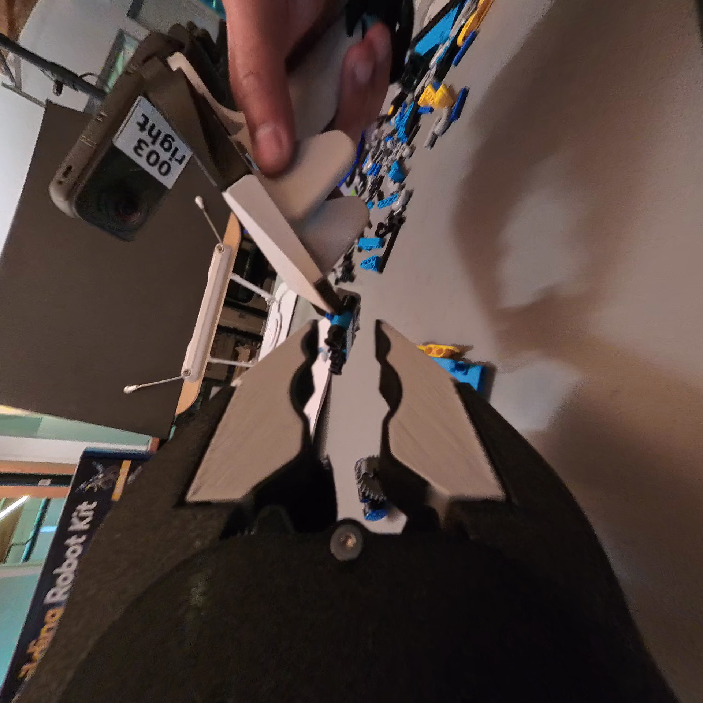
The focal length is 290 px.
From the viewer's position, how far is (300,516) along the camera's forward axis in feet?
0.855

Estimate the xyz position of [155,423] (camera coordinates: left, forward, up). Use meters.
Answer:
(0.288, 0.433, -0.105)

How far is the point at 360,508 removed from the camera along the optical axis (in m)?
0.228

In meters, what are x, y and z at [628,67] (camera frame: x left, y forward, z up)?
(-0.128, 0.136, 0.131)

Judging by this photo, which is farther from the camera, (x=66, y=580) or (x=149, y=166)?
(x=66, y=580)

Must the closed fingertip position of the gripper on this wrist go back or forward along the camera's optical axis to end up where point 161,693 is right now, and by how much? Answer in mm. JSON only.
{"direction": "back", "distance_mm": 116}

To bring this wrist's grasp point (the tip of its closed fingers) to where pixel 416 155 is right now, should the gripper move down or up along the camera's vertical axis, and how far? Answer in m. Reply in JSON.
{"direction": "up", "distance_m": 0.173}

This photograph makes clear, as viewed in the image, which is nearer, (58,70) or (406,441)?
(406,441)

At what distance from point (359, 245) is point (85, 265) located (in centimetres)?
41.3

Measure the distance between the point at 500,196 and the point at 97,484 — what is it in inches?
20.08

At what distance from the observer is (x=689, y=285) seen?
0.102 metres

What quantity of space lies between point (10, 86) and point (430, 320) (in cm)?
512.7

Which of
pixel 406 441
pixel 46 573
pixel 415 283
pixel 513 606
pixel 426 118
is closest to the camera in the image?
pixel 513 606

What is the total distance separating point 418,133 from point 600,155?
7.90 inches

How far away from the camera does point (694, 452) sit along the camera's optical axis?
92 millimetres

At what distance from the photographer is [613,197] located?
0.129 m

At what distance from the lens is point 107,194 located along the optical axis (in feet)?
0.554

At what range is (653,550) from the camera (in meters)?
0.094

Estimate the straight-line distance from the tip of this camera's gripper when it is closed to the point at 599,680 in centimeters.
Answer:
13.2

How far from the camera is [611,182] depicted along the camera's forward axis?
0.430 ft

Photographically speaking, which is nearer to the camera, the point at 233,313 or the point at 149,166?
the point at 149,166

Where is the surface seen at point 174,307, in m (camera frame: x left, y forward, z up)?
(0.264, 0.439, 0.066)

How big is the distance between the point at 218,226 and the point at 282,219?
40.3 centimetres

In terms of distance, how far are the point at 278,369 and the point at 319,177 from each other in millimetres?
85

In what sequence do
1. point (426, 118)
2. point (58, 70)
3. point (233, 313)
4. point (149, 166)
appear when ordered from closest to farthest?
1. point (149, 166)
2. point (426, 118)
3. point (58, 70)
4. point (233, 313)

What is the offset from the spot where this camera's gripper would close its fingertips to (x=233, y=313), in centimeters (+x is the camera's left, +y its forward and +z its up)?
(142.6, 339.8, 44.2)

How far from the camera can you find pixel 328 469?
0.284 meters
